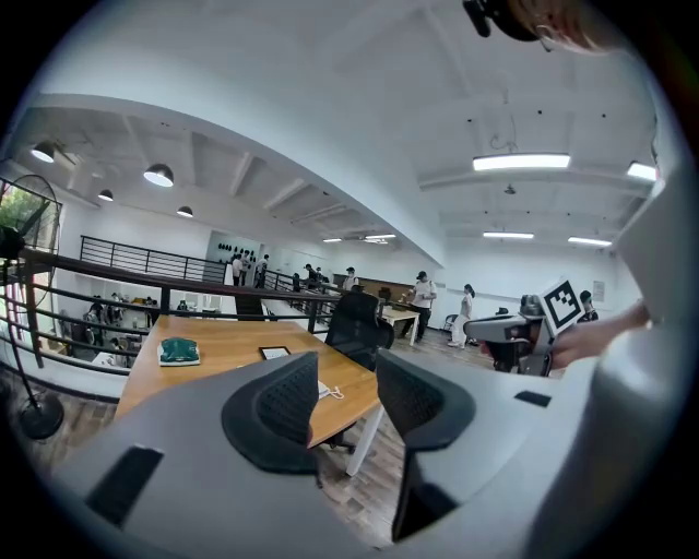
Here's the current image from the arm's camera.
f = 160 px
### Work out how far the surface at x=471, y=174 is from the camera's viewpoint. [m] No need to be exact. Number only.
2.4

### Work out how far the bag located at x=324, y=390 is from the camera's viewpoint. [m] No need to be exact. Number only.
0.5

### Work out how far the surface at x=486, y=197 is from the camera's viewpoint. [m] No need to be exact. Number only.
2.9

